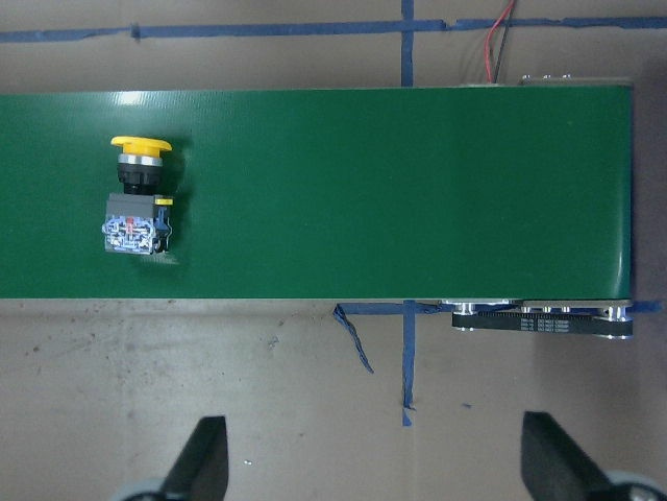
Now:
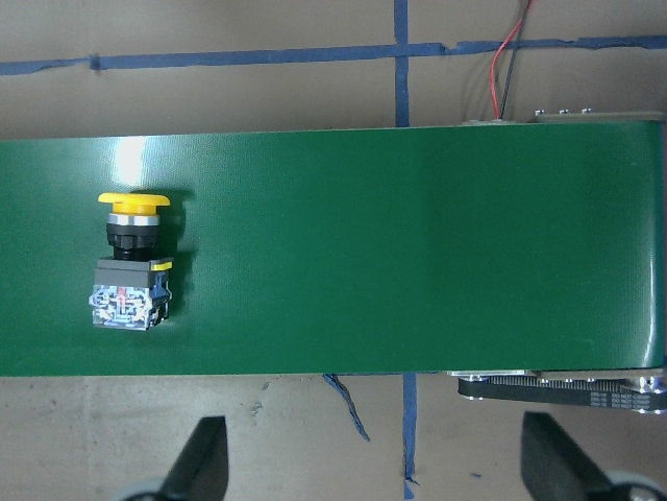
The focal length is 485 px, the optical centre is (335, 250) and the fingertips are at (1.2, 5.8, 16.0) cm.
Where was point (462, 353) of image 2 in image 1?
[456, 283]
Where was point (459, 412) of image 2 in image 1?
[452, 348]
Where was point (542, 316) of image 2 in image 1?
[527, 252]
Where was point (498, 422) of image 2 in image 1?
[487, 357]
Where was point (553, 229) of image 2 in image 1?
[539, 174]
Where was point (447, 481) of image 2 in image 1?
[441, 410]
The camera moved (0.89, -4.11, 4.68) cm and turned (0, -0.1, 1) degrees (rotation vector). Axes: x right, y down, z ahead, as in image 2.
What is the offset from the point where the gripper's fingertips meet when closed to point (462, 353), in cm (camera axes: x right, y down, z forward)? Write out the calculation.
In image 1: (456, 283)
Lens distortion: small
With the camera's turn undone = (456, 283) rotated by (0, 0.1, -1) degrees = (457, 281)
Parallax in y = 281 - 353 = -72 px
Pixels from centre = 281 - 250 = 31 px
Depth = (focal length * move down - pixels from centre * move ahead) / parallax = (485 * (-4.11) - 31 * 4.68) / (-72) = (-1993.35 - 145.08) / (-72) = -2138.43 / (-72) = 29.7 cm
Right of the camera = (x - centre x) * depth / focal length = (462 - 335) * 29.7 / 485 = 7.8 cm
Down from the camera = (y - centre y) * depth / focal length = (353 - 250) * 29.7 / 485 = 6.3 cm
From the fingertips = (right, down, depth) - fingertips = (7.8, 6.3, 29.7) - (1.2, 5.8, 16.0) = (6.6, 0.5, 13.7) cm
If I closed now, would that point be between the fingertips? no
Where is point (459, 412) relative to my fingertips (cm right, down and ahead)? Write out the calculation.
In image 1: (452, 348)
Lens distortion: small
With the camera's turn undone = (452, 348) rotated by (0, 0.1, -1) degrees = (455, 346)
Parallax in y = 346 - 412 = -66 px
Pixels from centre = 346 - 250 = 96 px
Depth = (focal length * move down - pixels from centre * move ahead) / parallax = (485 * (-4.11) - 96 * 4.68) / (-66) = (-1993.35 - 449.28) / (-66) = -2442.63 / (-66) = 37.0 cm
Right of the camera = (x - centre x) * depth / focal length = (459 - 335) * 37.0 / 485 = 9.5 cm
Down from the camera = (y - centre y) * depth / focal length = (412 - 250) * 37.0 / 485 = 12.4 cm
From the fingertips = (right, down, depth) - fingertips = (9.5, 12.4, 37.0) - (1.2, 5.8, 16.0) = (8.3, 6.6, 21.0) cm
If I closed now, would that point be between the fingertips? no
